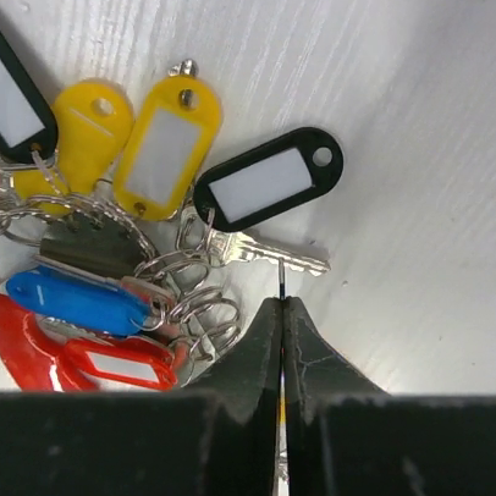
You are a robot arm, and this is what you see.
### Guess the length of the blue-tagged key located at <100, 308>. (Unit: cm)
Estimated 4.8 cm.

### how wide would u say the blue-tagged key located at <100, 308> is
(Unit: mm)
16 mm

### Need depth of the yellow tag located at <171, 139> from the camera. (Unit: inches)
Depth: 5.7 in.

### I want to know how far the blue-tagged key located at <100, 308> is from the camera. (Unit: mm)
Roughly 163 mm from the viewpoint.

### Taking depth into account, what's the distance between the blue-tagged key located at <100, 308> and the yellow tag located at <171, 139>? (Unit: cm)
approx 6.4 cm

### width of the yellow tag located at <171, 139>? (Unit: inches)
About 0.9 in, judging by the image.

